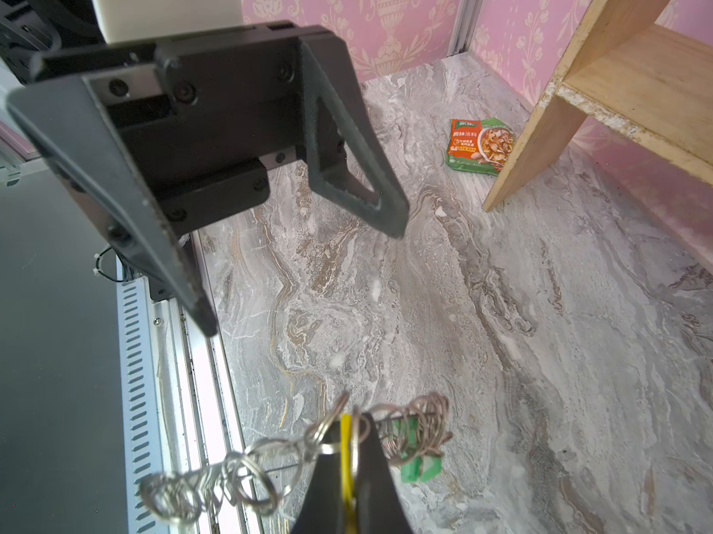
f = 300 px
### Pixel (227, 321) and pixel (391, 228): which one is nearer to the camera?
Pixel (391, 228)

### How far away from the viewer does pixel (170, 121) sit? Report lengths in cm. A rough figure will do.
~12 cm

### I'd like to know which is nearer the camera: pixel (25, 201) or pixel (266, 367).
Pixel (266, 367)

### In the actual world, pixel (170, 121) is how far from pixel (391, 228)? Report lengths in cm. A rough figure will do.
~10 cm

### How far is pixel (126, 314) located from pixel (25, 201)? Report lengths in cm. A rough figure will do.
~33 cm

